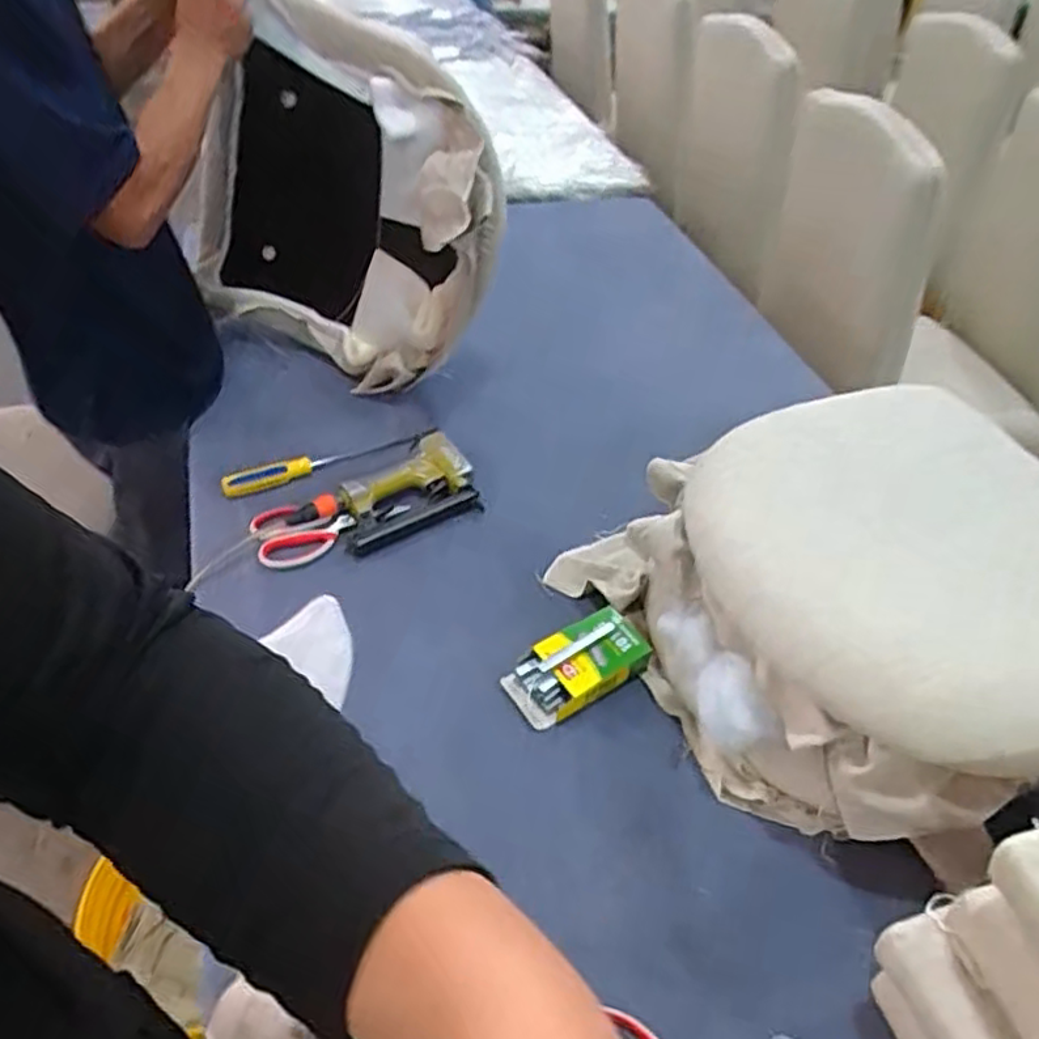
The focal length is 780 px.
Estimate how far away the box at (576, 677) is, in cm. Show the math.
Opposite edges: (514, 704), (637, 628)
Real size ~ 15.7 cm
Size in the image = sqrt((637 - 514)**2 + (704 - 628)**2) = 145 px
Distance from the camera = focal length * real size / size in the image = 780 * 15.7 / 145 = 84.5 cm
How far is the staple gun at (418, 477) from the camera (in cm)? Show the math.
Opposite edges: (348, 515), (470, 462)
Real size ~ 16.9 cm
Size in the image = sqrt((470 - 348)**2 + (515 - 462)**2) = 133 px
Distance from the camera = focal length * real size / size in the image = 780 * 16.9 / 133 = 99.1 cm
